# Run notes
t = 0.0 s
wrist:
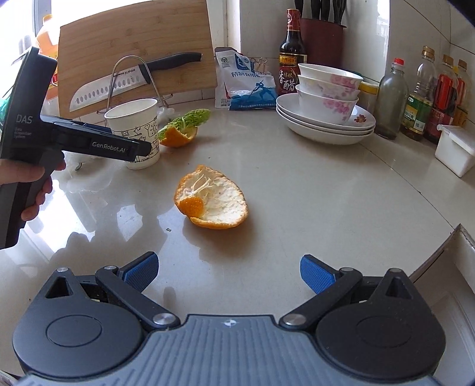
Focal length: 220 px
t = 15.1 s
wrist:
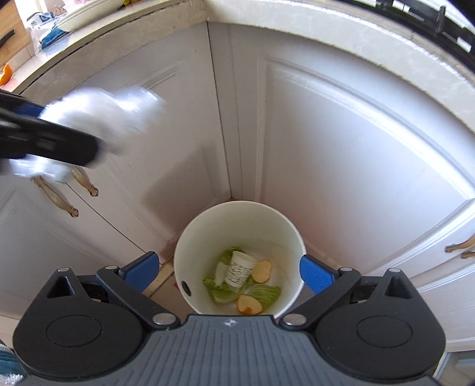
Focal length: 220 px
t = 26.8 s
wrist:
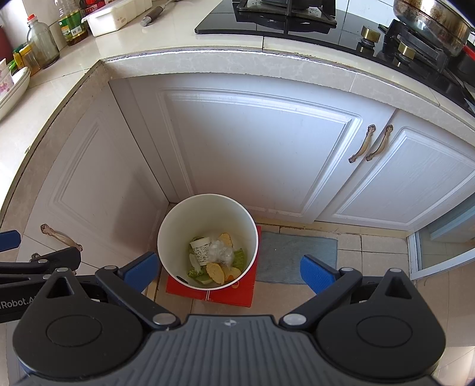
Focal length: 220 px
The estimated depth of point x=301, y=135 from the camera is 47.9 cm.
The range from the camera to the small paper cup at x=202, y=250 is 69.2 cm.
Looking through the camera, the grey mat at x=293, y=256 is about 95.3 cm away.
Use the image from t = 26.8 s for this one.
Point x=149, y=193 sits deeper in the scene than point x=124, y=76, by 43.7 cm.
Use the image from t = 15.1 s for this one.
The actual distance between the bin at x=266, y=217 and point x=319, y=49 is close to 32.3 cm.
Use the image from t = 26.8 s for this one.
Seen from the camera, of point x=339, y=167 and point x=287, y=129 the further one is point x=339, y=167.
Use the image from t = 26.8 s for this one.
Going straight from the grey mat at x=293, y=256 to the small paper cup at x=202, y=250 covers 46.6 cm.
